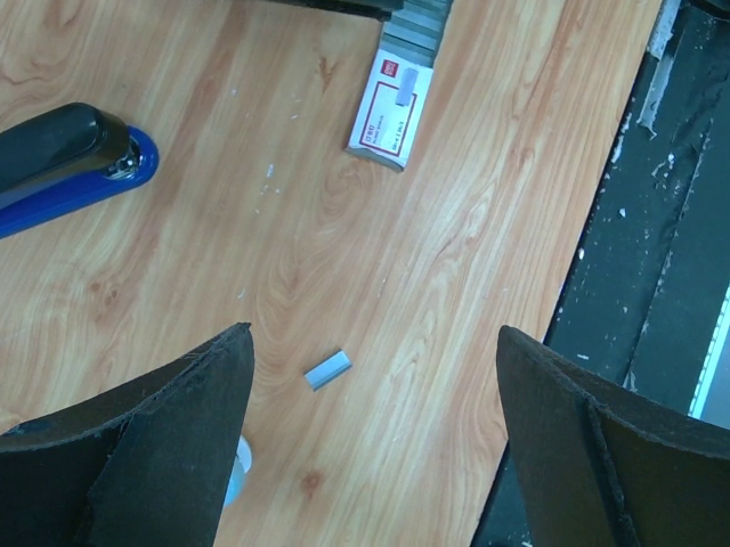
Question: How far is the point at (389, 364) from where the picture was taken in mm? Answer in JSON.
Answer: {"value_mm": 319}

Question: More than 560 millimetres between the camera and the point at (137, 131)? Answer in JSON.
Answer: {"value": false}

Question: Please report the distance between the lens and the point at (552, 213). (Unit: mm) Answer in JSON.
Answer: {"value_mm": 338}

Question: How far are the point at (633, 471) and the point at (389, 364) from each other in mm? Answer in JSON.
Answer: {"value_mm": 252}

